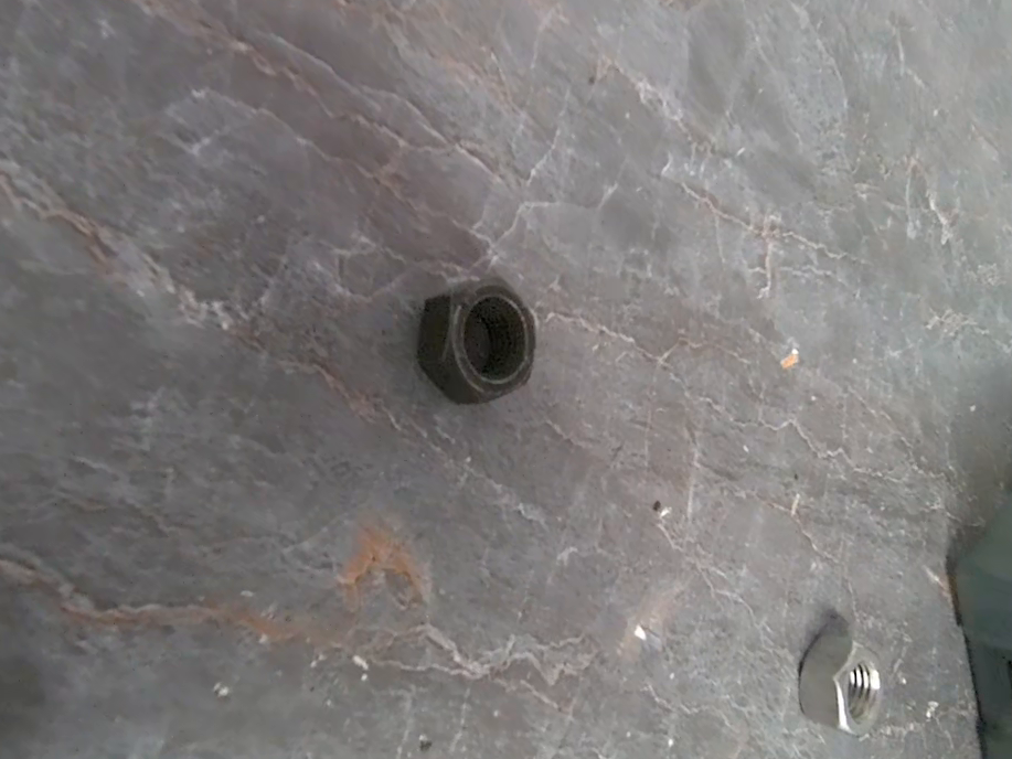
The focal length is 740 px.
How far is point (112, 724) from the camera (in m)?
0.114
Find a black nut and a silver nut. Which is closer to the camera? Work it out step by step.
Black nut: pixel (479, 321), depth ≈ 14.8 cm
Silver nut: pixel (839, 680), depth ≈ 21.0 cm
Comparison: 14.8 < 21.0
Closer: black nut
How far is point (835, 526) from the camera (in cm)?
22.9
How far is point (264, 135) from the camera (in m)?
0.129
